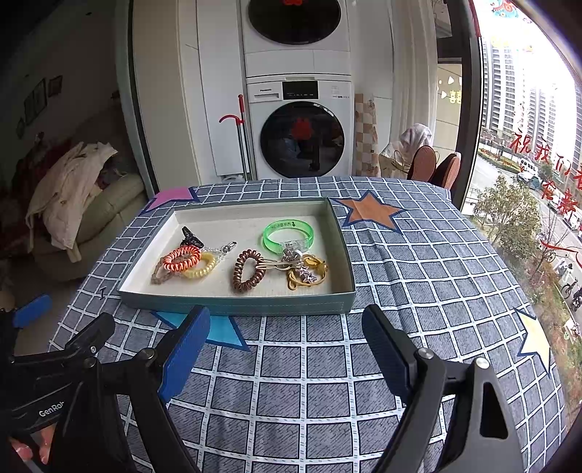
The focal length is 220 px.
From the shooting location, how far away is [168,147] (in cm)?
92.7

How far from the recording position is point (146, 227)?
16.43 inches

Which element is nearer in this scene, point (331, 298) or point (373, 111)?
point (331, 298)

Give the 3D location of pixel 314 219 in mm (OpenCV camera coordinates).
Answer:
(52, -50, 382)

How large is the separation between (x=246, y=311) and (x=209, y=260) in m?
0.113

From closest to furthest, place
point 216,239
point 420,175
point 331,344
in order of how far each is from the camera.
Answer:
point 331,344 → point 216,239 → point 420,175

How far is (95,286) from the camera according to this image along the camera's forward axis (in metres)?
0.282

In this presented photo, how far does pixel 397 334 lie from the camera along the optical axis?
0.077 m

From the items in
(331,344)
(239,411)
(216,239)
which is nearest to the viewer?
(239,411)

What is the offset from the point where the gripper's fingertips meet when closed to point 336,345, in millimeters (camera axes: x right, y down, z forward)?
(50, 59, 74)

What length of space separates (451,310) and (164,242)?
447mm

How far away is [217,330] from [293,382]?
0.323ft

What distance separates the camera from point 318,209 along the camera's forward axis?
38.2 centimetres

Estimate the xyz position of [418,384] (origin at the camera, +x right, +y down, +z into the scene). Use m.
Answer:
(0.043, 0.044, 0.053)

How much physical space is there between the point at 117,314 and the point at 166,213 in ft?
0.912

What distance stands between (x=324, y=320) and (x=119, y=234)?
0.461m

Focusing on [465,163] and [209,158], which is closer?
[465,163]

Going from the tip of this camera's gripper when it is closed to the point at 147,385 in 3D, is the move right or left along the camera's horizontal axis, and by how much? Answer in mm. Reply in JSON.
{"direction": "left", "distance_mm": 45}

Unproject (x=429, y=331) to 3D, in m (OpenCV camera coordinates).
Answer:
(0.160, 0.091, 0.198)

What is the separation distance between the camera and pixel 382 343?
0.263 ft

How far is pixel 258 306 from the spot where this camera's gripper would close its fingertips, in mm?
100

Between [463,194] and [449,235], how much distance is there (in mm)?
866

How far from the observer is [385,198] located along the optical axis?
17.14 inches

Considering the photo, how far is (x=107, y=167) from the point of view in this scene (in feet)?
2.938

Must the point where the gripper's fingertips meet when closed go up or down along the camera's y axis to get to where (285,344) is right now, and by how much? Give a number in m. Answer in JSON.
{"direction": "down", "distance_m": 0.059}

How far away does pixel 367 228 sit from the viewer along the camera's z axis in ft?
1.153
